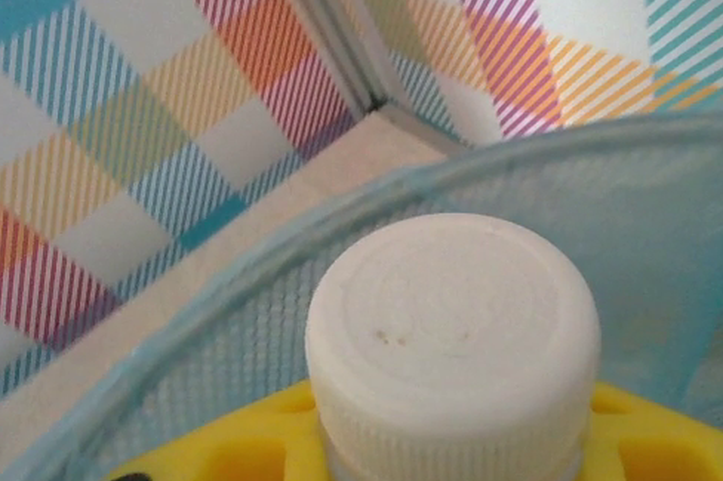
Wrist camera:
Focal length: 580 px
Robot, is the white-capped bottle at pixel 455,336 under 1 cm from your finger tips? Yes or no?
No.

